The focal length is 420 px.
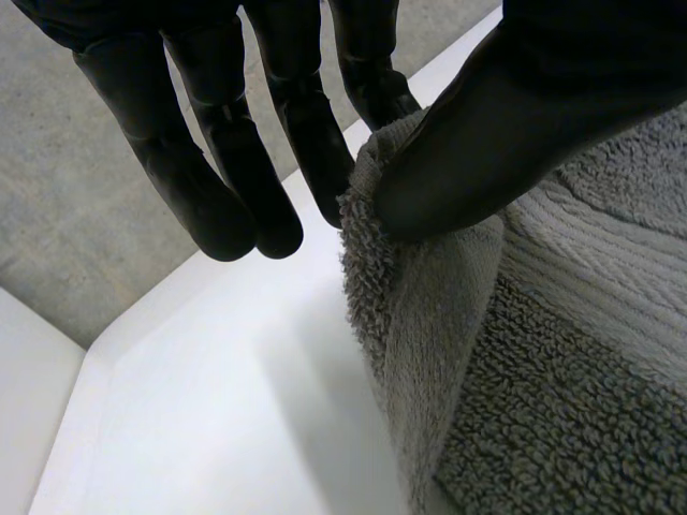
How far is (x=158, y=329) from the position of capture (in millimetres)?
438

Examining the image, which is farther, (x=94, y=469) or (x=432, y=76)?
(x=432, y=76)

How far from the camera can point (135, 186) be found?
54.4 centimetres

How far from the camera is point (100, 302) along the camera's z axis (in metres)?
0.56

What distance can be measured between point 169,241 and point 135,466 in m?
0.35

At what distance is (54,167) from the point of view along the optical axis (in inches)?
19.91

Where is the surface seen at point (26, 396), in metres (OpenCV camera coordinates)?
(-0.317, 0.135, 0.416)

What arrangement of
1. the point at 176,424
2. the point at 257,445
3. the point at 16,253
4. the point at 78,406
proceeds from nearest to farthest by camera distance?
1. the point at 257,445
2. the point at 176,424
3. the point at 78,406
4. the point at 16,253

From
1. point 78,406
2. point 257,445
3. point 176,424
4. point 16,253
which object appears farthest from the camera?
point 16,253

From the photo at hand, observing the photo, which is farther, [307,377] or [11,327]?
[11,327]

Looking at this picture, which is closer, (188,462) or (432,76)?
(188,462)

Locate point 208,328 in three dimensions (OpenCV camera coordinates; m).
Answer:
(-0.117, 0.059, 0.363)

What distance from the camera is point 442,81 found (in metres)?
0.56

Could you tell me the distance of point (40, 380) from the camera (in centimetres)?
44.8

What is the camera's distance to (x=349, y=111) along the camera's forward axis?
2.039 ft

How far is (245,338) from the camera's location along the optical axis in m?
0.31

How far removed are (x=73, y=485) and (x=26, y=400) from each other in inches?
5.87

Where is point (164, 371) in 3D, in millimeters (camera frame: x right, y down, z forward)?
(-152, 94, 354)

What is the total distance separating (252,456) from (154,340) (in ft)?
0.82

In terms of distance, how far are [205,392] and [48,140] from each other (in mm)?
403

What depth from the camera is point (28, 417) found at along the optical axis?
0.40 meters

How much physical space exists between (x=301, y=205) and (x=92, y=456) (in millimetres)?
297

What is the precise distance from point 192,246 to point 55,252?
0.17 meters
